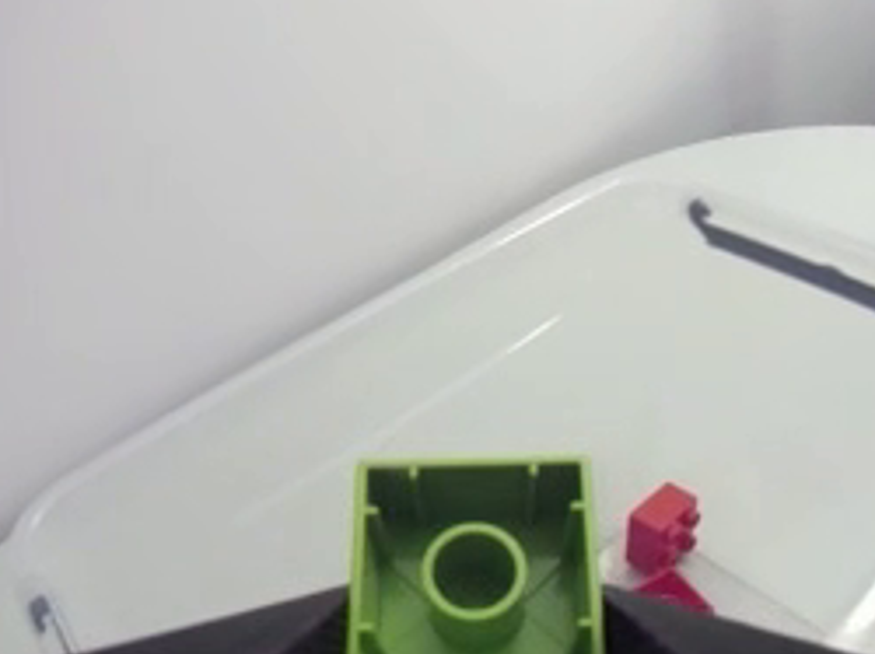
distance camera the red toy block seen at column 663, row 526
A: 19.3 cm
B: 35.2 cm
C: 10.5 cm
B
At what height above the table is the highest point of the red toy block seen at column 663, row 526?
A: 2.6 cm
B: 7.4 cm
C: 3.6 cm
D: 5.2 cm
C
